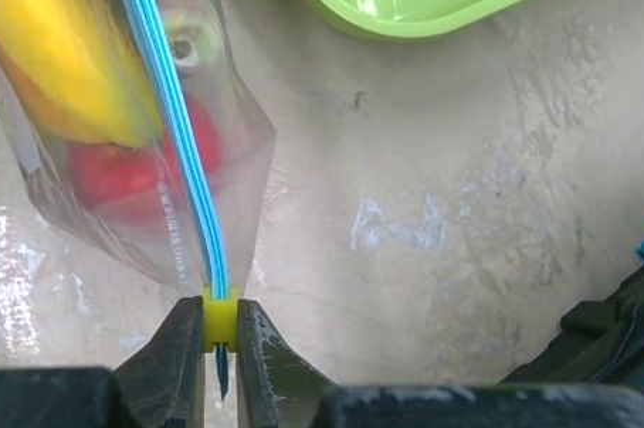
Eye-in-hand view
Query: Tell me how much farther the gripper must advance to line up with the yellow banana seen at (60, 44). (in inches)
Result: About 4.0 inches.
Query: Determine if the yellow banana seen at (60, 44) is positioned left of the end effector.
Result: yes
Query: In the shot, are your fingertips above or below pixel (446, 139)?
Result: Below.
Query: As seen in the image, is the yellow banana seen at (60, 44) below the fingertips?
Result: No.
